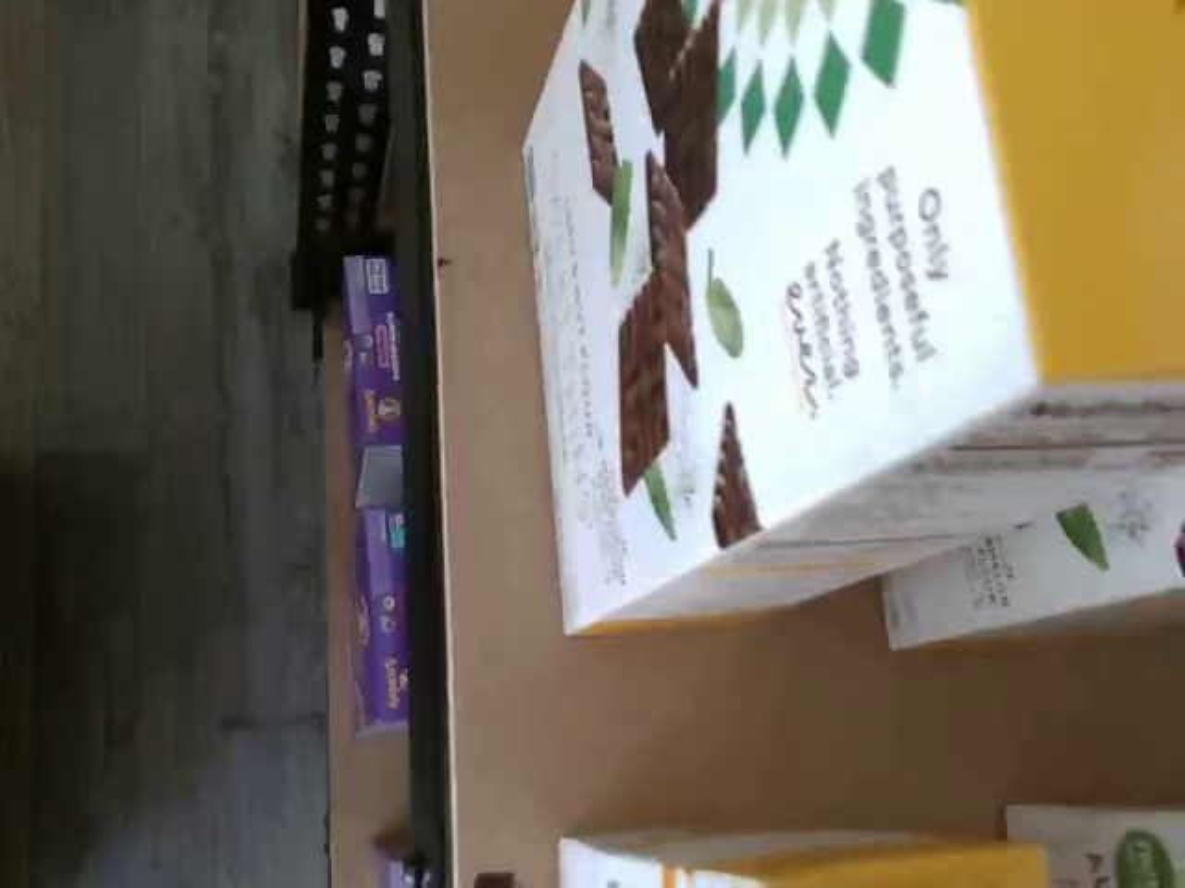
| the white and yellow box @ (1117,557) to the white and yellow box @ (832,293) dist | 4.7 inches |
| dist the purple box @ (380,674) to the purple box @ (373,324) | 9.4 inches |
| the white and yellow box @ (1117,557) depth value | 8.9 inches |
